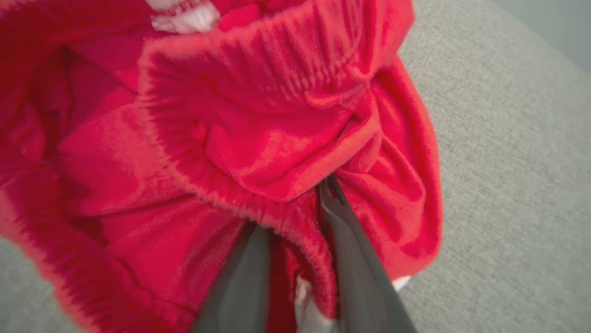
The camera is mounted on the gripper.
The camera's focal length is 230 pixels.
1. If you measured from the camera, would point (478, 179) or point (465, 26) be closer? Tell me briefly.
It looks like point (478, 179) is nearer.
2. Check whether the distance from the camera to point (519, 115) is below 16 cm.
Yes.
3. Which is at less depth: point (488, 120) or point (429, 11)? Tell me briefly.
It's point (488, 120).
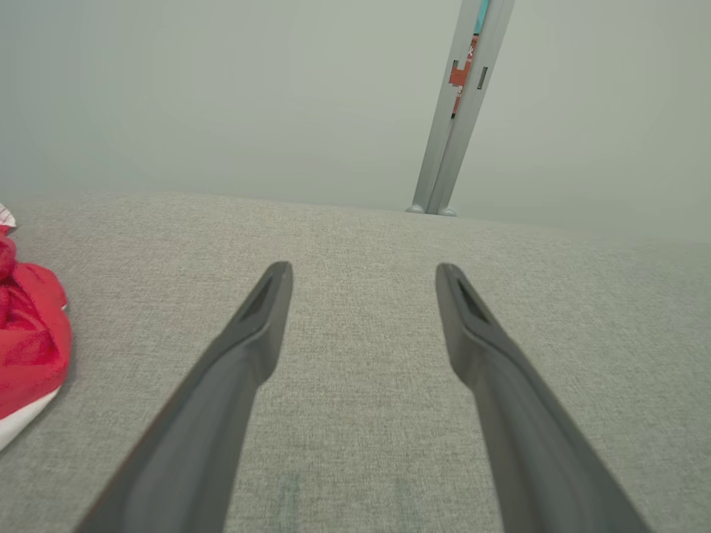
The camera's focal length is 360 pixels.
4. If you measured from the camera, would point (161, 252) or the grey post at (463, 115) be closer? Tell me briefly.
It looks like point (161, 252) is nearer.
5. Check whether the distance from the camera to point (244, 223) is below 50 cm.
Yes.
6. Which is at less depth: point (689, 381) or point (532, 265)? Tell me briefly.
It's point (689, 381).
